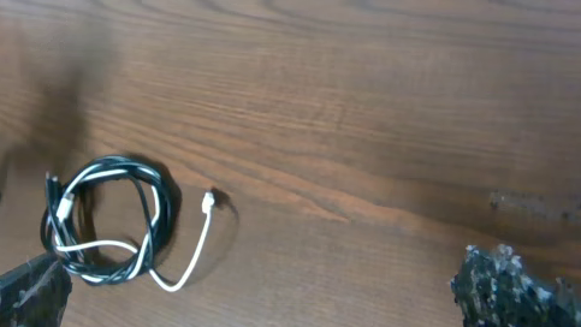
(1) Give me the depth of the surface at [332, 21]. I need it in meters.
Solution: 0.424 m
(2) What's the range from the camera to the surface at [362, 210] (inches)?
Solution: 12.9 in
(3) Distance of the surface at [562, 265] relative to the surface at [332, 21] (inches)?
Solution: 11.7 in
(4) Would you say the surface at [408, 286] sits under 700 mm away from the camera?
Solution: yes
